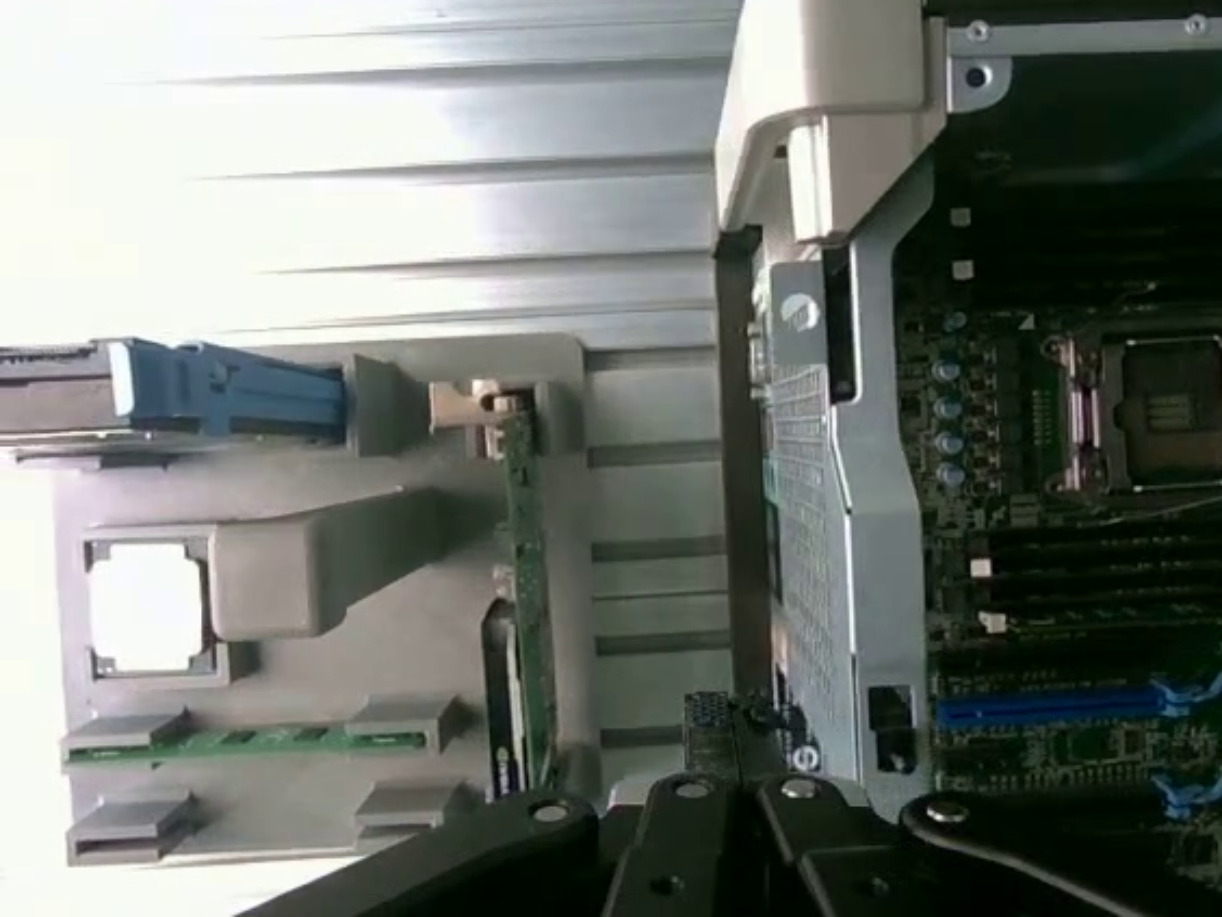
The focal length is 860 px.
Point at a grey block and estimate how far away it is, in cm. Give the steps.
Position in the image: (287, 571)
Opposite edges: (317, 511), (338, 624)
Size in pixels = sqrt((338 - 317)**2 + (624 - 511)**2) = 115 px
Actual size ~ 3.0 cm
Depth = focal length * actual size / size in pixels = 860 * 3.0 / 115 = 22.4 cm
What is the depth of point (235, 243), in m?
0.350
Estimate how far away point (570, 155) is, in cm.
35.2
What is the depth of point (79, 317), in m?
0.350
